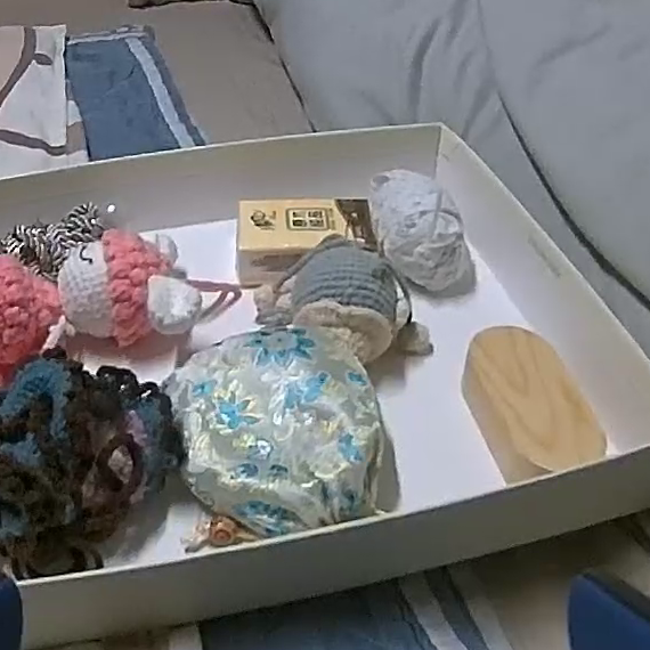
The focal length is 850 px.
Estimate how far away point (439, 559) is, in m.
0.319
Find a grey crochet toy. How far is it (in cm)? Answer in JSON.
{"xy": [343, 290], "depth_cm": 37.9}
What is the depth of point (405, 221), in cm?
43.6
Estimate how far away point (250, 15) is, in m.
0.836
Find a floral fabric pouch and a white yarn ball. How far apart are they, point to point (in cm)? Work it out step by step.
Floral fabric pouch: pixel (281, 423), depth ≈ 33.3 cm
White yarn ball: pixel (413, 212), depth ≈ 44.1 cm
Difference in the image plane ≈ 12.4 cm
Depth difference = 44.1 - 33.3 = 10.8 cm
Straight-line distance = sqrt(difference in the image plane^2 + depth difference^2) = sqrt(12.4^2 + 10.8^2) = 16.4 cm
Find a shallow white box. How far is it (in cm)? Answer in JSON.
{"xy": [167, 593], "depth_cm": 28.4}
